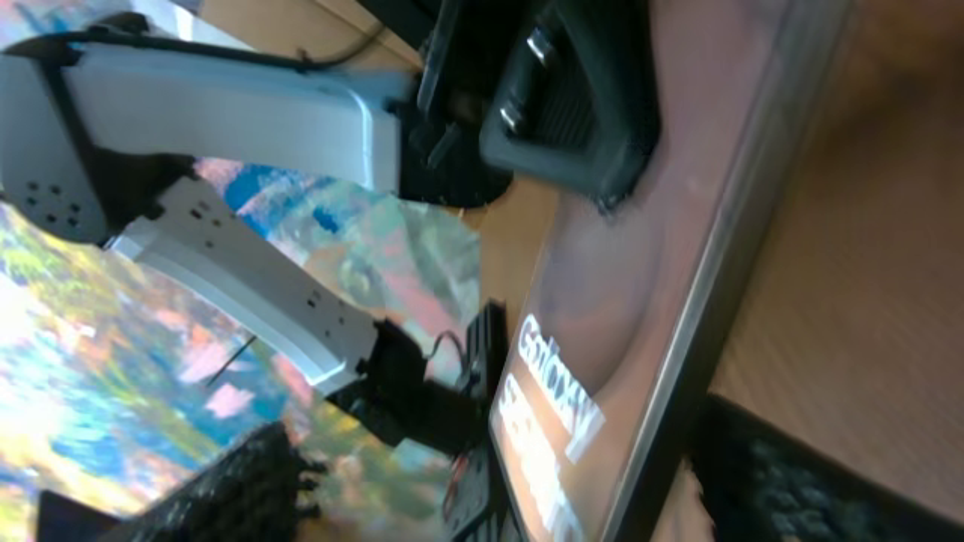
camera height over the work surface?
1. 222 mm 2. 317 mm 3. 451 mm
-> 1.
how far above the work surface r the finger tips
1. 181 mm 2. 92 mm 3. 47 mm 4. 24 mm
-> 1.
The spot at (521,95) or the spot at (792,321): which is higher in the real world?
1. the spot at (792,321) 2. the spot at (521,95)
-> 2.
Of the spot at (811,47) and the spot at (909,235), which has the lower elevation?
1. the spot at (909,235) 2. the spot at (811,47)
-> 1.
